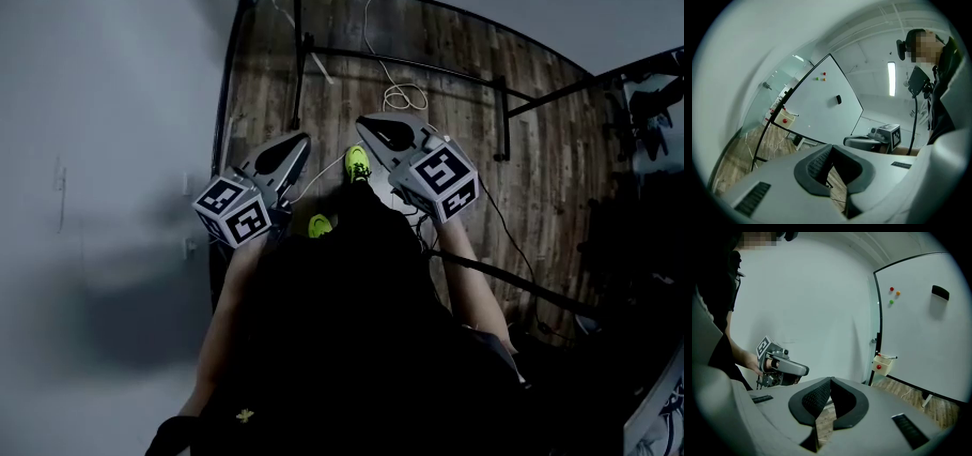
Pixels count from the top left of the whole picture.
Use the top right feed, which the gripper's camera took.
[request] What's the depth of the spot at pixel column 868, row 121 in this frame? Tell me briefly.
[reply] Approximately 3.19 metres.
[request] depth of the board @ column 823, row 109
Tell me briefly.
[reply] Estimated at 0.71 metres.
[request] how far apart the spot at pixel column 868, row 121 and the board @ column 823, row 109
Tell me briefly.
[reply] Roughly 3.22 metres.
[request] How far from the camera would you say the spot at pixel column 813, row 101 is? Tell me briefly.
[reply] Somewhere near 0.63 metres.
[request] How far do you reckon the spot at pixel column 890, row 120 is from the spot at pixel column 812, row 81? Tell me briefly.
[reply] Around 3.72 metres, point to point.
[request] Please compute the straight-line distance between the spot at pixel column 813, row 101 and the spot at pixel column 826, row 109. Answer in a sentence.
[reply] It comes to 0.18 metres.
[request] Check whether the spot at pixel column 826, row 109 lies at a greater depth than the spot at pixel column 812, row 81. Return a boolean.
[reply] true
